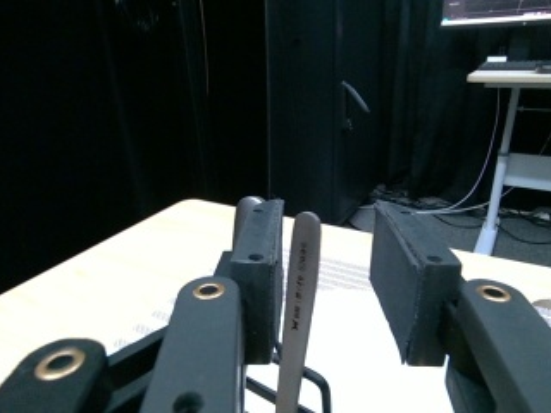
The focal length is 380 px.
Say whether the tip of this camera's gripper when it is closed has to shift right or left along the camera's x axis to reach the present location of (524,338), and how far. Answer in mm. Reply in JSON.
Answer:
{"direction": "right", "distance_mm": 25}

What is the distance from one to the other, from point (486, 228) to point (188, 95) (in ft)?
4.463

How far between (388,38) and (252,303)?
198.6cm

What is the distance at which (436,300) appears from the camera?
0.077m

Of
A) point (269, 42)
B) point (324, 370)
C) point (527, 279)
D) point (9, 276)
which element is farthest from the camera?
point (269, 42)

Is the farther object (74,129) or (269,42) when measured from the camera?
(269,42)

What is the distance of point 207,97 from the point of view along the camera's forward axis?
4.745ft

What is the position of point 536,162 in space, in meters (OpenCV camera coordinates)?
(1.069, -0.180, 1.468)

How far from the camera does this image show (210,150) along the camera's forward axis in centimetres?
152.4

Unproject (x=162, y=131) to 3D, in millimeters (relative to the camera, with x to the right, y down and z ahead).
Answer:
(-424, -284, 1439)

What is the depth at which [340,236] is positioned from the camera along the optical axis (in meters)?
0.499

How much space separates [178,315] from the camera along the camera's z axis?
65 millimetres

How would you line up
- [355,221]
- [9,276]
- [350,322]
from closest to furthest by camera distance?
[350,322]
[9,276]
[355,221]

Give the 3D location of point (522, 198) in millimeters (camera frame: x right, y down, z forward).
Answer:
(1223, -38, 1779)

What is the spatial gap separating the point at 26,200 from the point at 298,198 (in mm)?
1001

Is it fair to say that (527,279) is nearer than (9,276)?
Yes

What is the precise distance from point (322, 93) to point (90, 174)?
0.876 m

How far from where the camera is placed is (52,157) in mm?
1124

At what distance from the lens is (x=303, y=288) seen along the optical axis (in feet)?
0.350

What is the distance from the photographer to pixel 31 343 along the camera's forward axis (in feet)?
1.203

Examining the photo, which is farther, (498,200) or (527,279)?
(498,200)

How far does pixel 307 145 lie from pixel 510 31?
3.215 ft

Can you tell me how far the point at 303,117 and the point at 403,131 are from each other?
72.3 cm

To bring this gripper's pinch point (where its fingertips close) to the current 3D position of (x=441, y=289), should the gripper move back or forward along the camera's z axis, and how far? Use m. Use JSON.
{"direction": "back", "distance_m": 0.036}

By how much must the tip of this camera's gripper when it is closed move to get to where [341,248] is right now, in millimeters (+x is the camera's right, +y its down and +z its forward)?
(70, 47, 359)

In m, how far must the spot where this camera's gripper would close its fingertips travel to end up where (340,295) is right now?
0.269

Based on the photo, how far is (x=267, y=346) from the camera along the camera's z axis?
7.9 centimetres
